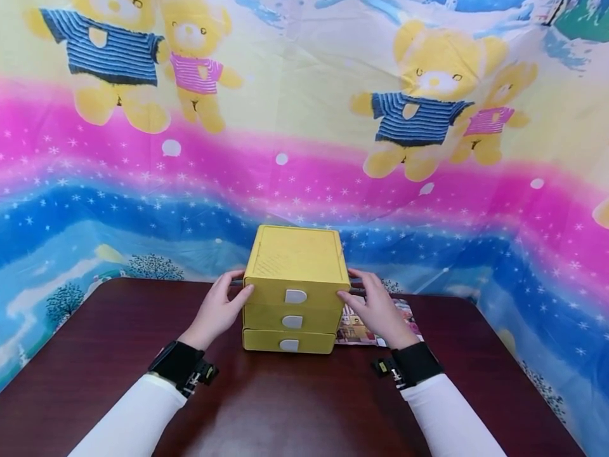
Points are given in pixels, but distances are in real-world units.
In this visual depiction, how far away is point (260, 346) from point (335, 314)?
176 mm

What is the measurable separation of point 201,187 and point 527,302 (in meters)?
0.792

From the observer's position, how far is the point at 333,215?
0.730 m

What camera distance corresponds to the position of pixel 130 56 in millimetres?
560

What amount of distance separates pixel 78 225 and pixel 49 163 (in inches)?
6.59

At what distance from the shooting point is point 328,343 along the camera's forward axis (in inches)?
24.13

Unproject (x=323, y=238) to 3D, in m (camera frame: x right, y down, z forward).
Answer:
(0.041, 0.025, 0.660)

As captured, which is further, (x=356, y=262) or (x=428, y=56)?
(x=356, y=262)

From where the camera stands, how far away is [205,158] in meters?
0.643

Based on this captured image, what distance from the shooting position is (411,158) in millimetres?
644

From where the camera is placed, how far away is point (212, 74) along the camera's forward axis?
0.521m

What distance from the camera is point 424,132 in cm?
59.9

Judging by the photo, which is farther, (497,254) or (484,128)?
(497,254)

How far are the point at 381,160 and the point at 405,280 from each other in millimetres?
396

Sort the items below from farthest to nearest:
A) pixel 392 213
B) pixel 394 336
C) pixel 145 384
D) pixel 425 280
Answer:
pixel 425 280
pixel 392 213
pixel 394 336
pixel 145 384

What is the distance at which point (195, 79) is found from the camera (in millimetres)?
525

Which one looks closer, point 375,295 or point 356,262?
point 375,295

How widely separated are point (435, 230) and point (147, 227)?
71.3 cm

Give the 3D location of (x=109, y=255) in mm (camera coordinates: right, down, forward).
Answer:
(-501, 78, 773)

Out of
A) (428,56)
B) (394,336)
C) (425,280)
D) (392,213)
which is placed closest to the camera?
(394,336)

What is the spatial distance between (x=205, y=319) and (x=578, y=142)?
810mm

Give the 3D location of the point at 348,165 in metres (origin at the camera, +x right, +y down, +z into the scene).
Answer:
(0.100, -0.157, 0.676)

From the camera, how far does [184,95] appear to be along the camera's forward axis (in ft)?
1.857
